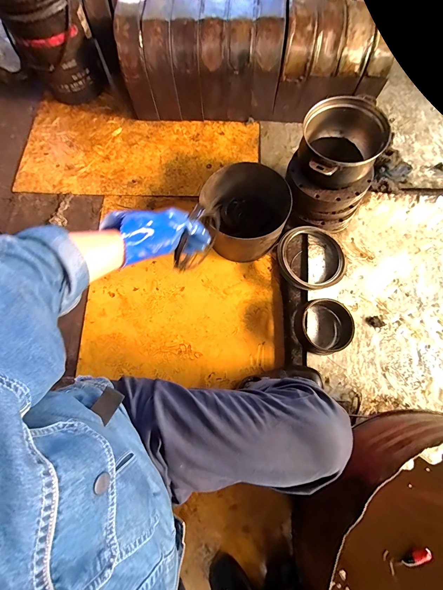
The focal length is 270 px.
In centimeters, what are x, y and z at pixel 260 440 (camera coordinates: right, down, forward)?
(5.2, 19.5, 35.8)

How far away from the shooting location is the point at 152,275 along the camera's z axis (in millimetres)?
916

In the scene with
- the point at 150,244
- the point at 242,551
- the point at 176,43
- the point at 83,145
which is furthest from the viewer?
the point at 83,145

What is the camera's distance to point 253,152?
1065 mm

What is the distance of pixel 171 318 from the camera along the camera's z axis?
0.87 meters

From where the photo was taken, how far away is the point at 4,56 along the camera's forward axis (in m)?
1.09

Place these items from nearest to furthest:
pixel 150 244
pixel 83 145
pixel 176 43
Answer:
1. pixel 150 244
2. pixel 176 43
3. pixel 83 145

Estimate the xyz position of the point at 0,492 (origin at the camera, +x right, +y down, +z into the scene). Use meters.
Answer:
(-0.138, 0.123, 0.167)

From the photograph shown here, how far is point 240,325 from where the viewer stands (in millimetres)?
868

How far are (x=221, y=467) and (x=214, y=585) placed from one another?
1.965 feet

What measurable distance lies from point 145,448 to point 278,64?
120.7 cm

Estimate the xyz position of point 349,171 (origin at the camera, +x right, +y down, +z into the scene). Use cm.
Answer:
(35.6, -34.5, 74.5)

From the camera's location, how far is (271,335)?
0.85 m

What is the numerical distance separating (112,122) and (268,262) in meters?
0.90

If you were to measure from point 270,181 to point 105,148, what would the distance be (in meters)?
0.70

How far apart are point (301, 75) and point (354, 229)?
0.58 meters

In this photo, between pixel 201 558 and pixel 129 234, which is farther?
pixel 201 558

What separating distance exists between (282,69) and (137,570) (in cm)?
129.2

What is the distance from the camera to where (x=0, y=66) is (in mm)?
1149

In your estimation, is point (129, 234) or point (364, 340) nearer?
point (129, 234)

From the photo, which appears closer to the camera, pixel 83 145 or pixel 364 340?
pixel 364 340

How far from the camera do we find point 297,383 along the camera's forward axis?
0.43 meters

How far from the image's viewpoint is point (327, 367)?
786 mm
